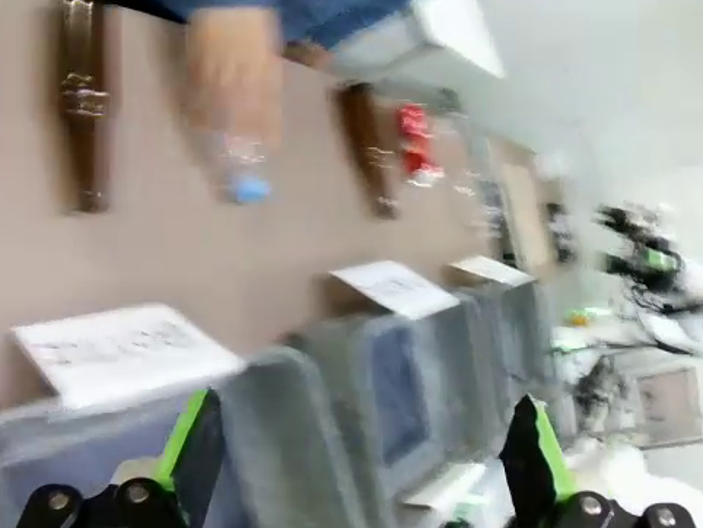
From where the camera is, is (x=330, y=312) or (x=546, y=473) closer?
(x=546, y=473)

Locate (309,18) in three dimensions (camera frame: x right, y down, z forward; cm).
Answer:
(-4.8, -30.6, 60.9)

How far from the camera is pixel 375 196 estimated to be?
0.757 metres

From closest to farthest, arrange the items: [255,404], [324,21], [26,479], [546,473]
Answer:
[546,473]
[26,479]
[255,404]
[324,21]

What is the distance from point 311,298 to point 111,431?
0.294 metres

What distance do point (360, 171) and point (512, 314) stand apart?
0.409 m

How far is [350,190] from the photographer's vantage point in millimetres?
721

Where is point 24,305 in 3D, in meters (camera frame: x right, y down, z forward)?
(-0.260, 0.031, 0.365)

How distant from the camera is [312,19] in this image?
2.002ft

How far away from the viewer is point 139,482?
96 millimetres

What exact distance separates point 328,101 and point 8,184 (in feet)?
1.514

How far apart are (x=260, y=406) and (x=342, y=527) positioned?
133mm

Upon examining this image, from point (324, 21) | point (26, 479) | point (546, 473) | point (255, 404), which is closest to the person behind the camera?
point (546, 473)

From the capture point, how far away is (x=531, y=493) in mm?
112

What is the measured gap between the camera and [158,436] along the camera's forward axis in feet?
1.291

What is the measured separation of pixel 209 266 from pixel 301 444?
0.195 m

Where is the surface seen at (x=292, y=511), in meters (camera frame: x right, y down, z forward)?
(-0.053, 0.231, 0.455)

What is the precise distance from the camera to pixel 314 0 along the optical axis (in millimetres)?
578

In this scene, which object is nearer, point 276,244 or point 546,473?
point 546,473

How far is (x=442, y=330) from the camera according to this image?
29.13 inches

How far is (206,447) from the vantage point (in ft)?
0.408

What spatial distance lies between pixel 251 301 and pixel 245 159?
15.3cm

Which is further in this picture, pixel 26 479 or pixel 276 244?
pixel 276 244
